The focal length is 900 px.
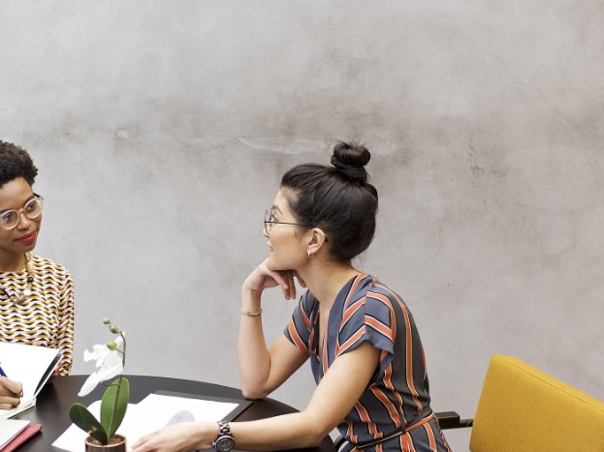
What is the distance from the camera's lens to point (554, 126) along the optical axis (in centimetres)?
321

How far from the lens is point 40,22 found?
3.79 m

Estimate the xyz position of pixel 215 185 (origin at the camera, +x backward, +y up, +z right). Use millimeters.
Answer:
(-3611, 163, -347)

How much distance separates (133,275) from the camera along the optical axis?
3789 mm

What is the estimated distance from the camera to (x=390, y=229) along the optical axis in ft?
11.2

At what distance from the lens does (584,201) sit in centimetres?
321

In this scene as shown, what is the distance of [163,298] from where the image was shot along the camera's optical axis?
12.3 feet

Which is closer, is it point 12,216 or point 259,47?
point 12,216

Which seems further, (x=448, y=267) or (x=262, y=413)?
(x=448, y=267)

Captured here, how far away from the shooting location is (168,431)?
1.87 meters

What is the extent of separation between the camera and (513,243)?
330 cm

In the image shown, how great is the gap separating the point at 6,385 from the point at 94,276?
1.76 metres

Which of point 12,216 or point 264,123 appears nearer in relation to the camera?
point 12,216

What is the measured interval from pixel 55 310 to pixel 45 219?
4.54 ft

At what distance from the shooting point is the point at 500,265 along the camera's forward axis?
3.32 m

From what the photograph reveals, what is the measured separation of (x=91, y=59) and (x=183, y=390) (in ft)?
5.93

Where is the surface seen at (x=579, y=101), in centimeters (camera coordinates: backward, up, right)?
(-318, 42, 92)

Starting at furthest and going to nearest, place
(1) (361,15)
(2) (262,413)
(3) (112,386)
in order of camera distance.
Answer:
(1) (361,15) → (2) (262,413) → (3) (112,386)

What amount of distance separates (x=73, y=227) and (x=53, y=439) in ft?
6.50

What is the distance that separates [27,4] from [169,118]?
0.84 m

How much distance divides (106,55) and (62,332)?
150cm

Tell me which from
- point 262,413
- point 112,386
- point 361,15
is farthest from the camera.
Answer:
point 361,15

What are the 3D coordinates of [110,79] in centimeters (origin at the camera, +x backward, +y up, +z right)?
(-373, 62, -80)
